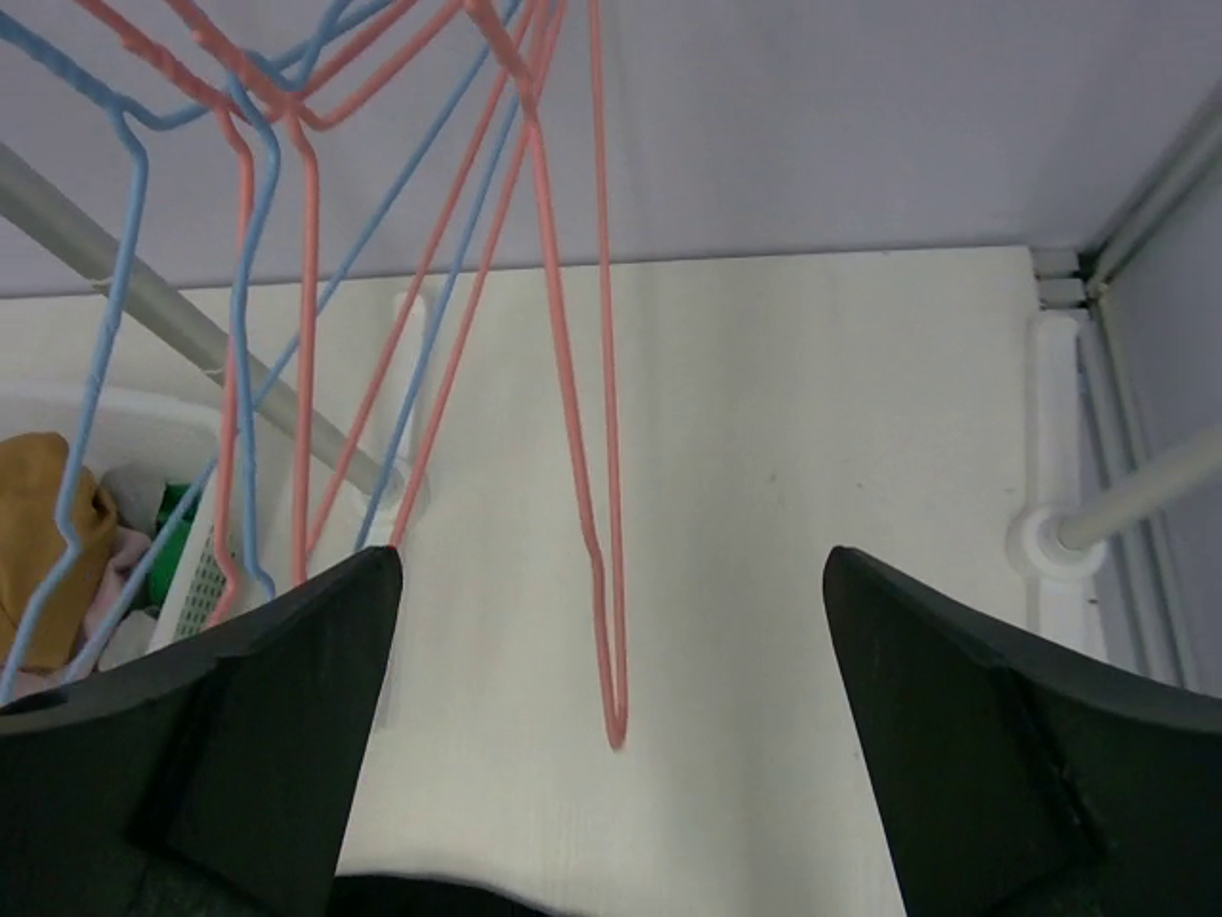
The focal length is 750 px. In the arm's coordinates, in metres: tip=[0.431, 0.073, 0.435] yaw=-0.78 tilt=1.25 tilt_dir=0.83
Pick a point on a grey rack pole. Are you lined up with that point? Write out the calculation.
Grey rack pole: pixel (35, 209)
Spot straight below the gripper: (685, 706)
Offset right in the image ~ -0.215 m
Offset up in the image ~ 0.149 m
Image right, in the arm's axes = (cos(yaw), sin(yaw)) = (cos(-0.78), sin(-0.78)) = (0.711, -0.703)
Image up, in the arm's axes = (-sin(yaw), cos(yaw)) = (0.703, 0.711)
Move = offset right * image right + offset up * image up = -0.215 * (0.711, -0.703) + 0.149 * (0.703, 0.711) = (-0.048, 0.257) m
Target = tip + move = (0.431, 0.073) + (-0.048, 0.257) = (0.383, 0.330) m
Length of the move = sqrt((-0.048)**2 + 0.257**2) = 0.261 m
Lined up (within 0.02 m)? 0.261 >= 0.02, so no
